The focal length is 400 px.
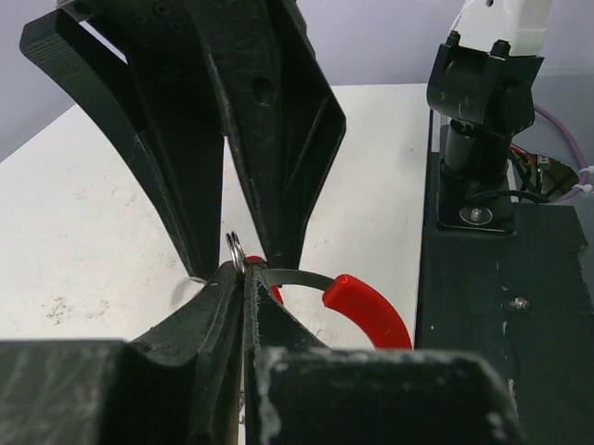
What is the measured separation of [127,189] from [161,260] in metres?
0.168

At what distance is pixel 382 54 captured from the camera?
70.9 cm

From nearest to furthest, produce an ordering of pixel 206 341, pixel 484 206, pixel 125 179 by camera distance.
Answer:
1. pixel 206 341
2. pixel 484 206
3. pixel 125 179

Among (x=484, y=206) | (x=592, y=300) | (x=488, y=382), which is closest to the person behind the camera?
(x=488, y=382)

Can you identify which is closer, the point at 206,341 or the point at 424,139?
the point at 206,341

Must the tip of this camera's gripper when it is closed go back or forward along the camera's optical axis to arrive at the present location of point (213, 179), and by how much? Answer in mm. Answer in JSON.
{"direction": "forward", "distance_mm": 40}

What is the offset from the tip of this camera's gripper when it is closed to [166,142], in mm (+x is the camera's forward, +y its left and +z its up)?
(10, 32, 51)

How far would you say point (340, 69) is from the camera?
745mm

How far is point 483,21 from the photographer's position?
364 mm

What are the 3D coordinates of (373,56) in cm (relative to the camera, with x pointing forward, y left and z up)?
(71.5, -13.1, 28.9)

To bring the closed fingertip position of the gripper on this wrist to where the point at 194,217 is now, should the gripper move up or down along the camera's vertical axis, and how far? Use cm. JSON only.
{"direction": "up", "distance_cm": 2.1}

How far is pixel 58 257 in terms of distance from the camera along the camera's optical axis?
0.460 m

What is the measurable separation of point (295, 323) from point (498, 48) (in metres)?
0.358

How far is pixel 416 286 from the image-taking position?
378 millimetres

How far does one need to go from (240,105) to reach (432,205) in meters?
0.363

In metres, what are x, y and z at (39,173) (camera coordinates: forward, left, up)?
(0.613, 0.420, 0.080)

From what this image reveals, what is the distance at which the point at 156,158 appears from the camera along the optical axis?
15.6cm

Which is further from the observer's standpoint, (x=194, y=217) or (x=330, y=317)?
(x=330, y=317)

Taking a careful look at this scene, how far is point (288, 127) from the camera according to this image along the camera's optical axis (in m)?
0.162

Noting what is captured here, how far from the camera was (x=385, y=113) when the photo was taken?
0.619m

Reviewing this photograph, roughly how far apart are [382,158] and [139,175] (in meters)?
0.415

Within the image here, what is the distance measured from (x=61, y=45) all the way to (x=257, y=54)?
0.067 meters

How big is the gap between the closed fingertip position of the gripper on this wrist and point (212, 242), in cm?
3.8

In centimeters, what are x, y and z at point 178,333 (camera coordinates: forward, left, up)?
(8.0, 2.4, -2.3)

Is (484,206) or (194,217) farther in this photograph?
(484,206)

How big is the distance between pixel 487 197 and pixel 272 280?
0.348 m

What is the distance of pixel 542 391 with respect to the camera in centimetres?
29.9
